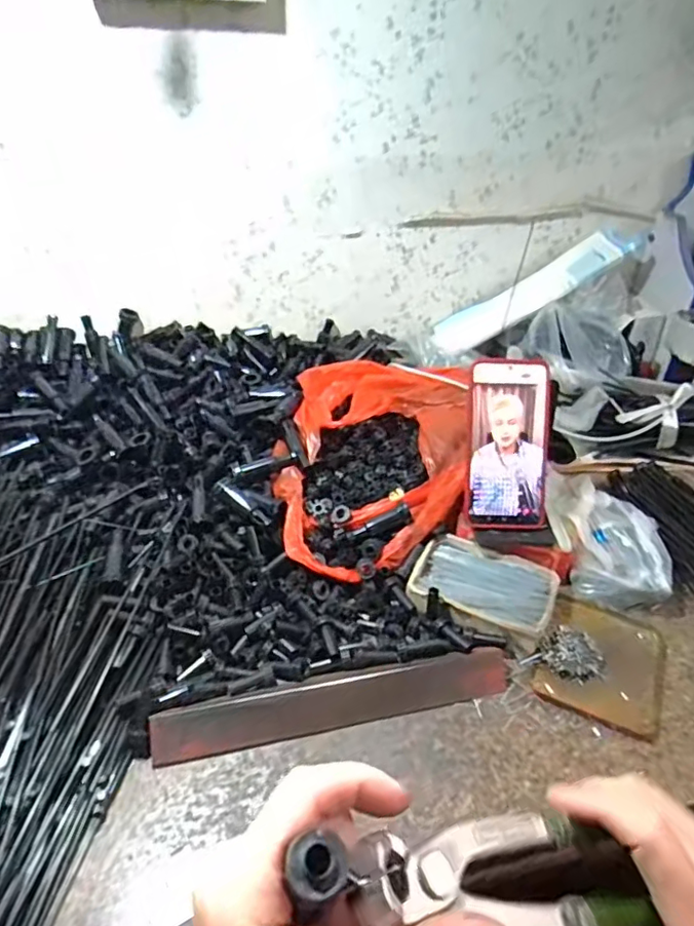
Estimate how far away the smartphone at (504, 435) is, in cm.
57.1
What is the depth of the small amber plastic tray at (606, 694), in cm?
52.0
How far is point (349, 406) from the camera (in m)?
0.598
